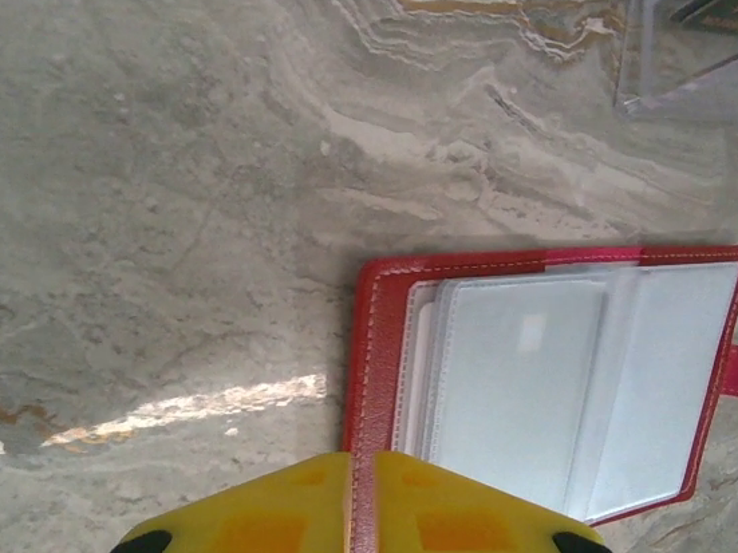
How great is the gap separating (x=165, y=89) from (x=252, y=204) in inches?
1.07

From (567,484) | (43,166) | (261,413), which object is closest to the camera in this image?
(43,166)

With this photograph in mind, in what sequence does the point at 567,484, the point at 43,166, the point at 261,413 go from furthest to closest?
the point at 567,484
the point at 261,413
the point at 43,166

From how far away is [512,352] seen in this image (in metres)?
0.143

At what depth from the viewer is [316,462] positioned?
83mm

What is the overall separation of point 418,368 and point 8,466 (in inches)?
3.58

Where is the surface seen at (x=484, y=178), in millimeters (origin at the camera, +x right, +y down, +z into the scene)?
(29, -25, 136)

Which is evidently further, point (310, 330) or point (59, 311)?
point (310, 330)

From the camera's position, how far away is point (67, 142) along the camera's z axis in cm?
9.1

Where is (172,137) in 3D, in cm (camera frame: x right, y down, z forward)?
(-3.7, -2.6, 9.9)

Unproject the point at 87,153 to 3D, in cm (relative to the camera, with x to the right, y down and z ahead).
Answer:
(-5.1, -2.2, 9.3)

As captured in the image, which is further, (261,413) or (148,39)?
(261,413)

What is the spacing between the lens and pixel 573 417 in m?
0.159

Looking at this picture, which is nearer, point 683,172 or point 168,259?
point 168,259

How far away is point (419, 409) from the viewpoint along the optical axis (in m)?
0.137

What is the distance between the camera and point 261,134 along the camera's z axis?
0.107 metres

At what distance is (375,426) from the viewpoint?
0.131 metres

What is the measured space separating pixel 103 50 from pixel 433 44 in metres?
0.069

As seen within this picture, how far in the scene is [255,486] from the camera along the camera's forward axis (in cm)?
7.5

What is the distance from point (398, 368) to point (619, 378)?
82 mm

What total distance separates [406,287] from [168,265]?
0.053 m

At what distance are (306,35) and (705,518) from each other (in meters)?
0.268

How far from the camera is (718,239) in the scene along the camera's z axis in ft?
0.628
